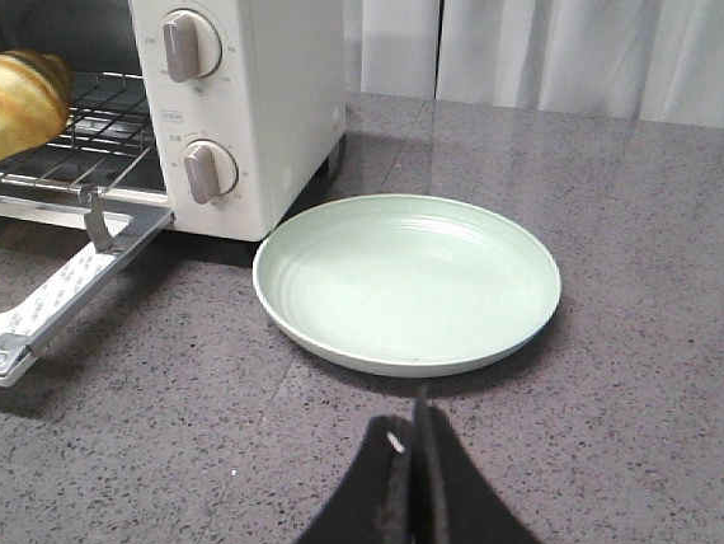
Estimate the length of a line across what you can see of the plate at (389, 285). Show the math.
Physical size ≈ 18.9 cm
Opposite edges: (254, 285), (559, 285)
Apparent size = 559 - 254 = 305 px
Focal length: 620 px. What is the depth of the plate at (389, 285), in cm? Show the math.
Distance from the camera = focal length · physical size / apparent size = 620 · 18.9 / 305 = 38.4 cm
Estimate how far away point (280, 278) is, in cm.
41.1
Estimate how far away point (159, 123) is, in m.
0.38
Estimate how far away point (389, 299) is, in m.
0.41
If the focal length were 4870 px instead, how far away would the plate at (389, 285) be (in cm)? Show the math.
Distance from the camera = focal length · physical size / apparent size = 4870 · 18.9 / 305 = 301.8 cm
